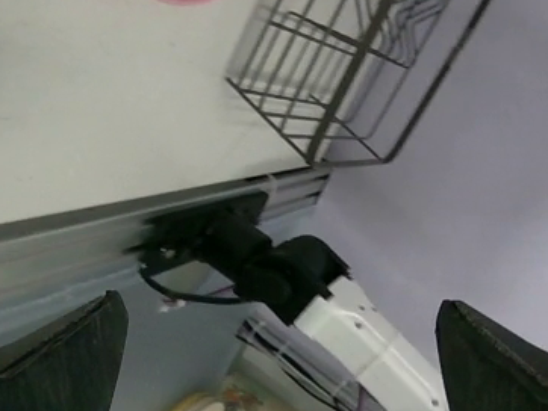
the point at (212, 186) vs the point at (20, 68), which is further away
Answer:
Looking at the point at (212, 186) and the point at (20, 68), the one further back is the point at (212, 186).
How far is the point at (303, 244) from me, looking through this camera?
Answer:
From the lens, the point at (303, 244) is about 597 mm away.
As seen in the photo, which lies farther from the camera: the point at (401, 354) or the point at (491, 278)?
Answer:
Of the two, the point at (401, 354) and the point at (491, 278), the farther is the point at (491, 278).
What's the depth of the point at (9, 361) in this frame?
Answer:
The point at (9, 361) lies at roughly 100 mm from the camera.
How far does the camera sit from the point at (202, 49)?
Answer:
The camera sees the point at (202, 49) at a depth of 468 mm.
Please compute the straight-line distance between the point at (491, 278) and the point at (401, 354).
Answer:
The actual distance between the point at (491, 278) and the point at (401, 354) is close to 315 mm.
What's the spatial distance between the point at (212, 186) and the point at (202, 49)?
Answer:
The vector from the point at (212, 186) to the point at (202, 49) has a length of 181 mm.
